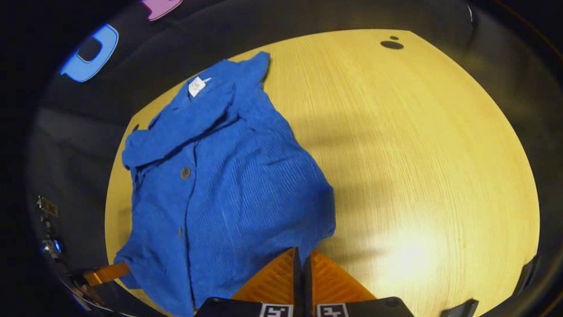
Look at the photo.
the surface at (358, 284) distance from lens:
8.0 centimetres
the surface at (199, 147)/the surface at (258, 57) farther from lens:
The surface at (258, 57)
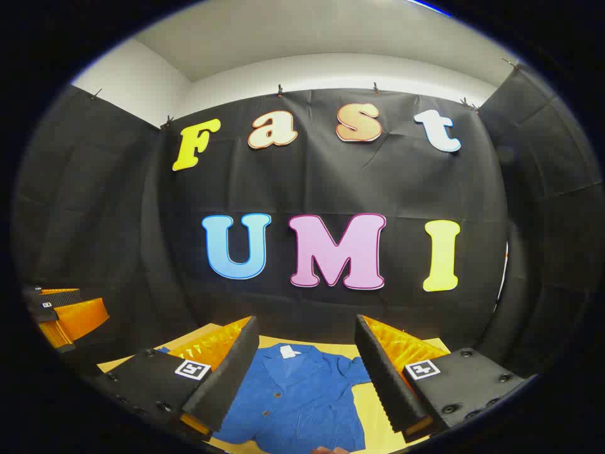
the surface at (287, 337) distance from lens:
78.8 centimetres
